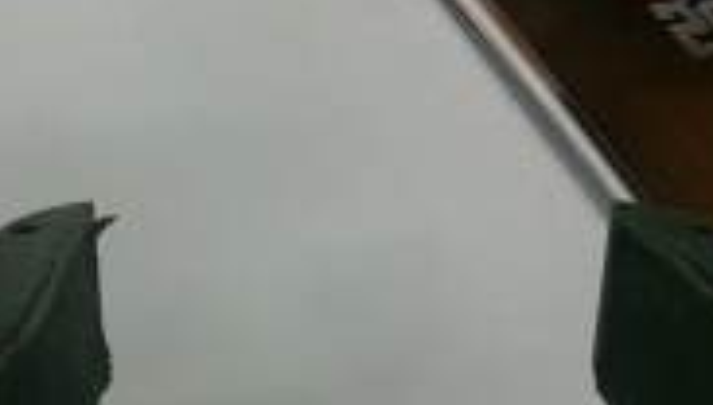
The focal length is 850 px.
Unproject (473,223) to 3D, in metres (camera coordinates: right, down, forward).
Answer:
(0.024, 0.005, 0.183)

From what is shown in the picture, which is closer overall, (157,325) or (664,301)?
(664,301)

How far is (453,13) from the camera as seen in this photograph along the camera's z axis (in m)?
0.23

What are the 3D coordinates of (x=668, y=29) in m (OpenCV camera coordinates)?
(0.091, -0.051, 0.256)

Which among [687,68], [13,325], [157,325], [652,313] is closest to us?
[13,325]

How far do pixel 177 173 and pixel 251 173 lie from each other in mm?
15

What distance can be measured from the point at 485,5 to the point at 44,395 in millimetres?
183

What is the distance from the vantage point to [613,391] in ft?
0.32

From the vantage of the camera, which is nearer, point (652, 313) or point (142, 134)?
point (652, 313)

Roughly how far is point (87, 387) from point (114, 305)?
2.04 inches

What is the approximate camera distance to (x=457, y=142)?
0.650 feet

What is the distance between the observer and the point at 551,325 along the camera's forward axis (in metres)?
0.17

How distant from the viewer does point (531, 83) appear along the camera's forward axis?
21.8 centimetres

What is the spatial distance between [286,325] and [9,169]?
0.06m

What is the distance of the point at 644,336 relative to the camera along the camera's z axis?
9.1 cm

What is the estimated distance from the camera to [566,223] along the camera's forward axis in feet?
0.64

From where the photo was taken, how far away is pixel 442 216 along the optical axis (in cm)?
18.1

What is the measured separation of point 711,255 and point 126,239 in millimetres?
97

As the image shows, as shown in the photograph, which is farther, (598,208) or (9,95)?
(598,208)

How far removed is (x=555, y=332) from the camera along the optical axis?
0.568 feet

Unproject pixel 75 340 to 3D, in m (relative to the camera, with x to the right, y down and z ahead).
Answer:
(-0.028, 0.014, 0.084)

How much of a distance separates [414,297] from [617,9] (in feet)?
0.43

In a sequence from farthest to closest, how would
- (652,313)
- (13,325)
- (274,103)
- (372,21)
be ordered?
(372,21)
(274,103)
(652,313)
(13,325)
